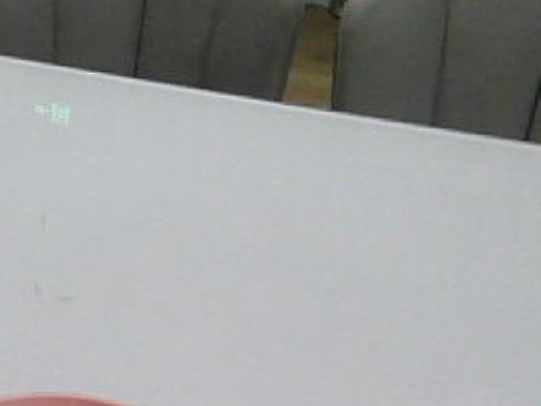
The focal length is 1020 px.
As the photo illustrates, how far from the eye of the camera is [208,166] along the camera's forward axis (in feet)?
2.584

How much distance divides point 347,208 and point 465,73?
0.599m

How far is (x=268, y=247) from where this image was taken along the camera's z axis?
680 mm

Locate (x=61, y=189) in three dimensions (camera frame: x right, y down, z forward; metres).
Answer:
(-0.150, -0.010, 0.724)

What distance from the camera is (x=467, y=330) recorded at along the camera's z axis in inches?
24.14

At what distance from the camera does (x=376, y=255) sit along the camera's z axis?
0.684 meters

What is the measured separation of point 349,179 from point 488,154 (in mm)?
135

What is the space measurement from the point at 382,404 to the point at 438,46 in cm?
81.0

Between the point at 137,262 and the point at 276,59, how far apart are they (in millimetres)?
679

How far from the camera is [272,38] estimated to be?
1.279 m

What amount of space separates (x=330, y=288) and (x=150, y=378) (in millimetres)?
152

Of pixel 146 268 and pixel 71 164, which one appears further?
pixel 71 164

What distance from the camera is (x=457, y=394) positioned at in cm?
55.3

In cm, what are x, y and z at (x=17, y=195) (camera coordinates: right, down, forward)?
(-17.9, -0.6, 71.0)

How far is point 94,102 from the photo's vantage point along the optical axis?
2.908 ft

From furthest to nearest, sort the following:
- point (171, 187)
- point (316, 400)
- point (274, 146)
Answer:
point (274, 146), point (171, 187), point (316, 400)

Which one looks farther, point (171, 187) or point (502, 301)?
point (171, 187)

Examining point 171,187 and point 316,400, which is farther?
point 171,187

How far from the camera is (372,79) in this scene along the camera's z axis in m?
1.245

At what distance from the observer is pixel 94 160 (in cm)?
77.9

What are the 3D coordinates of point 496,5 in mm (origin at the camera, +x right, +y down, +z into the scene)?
(262, -231, 1279)

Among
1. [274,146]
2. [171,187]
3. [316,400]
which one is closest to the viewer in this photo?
[316,400]

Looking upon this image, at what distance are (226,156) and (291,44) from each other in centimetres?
50.1
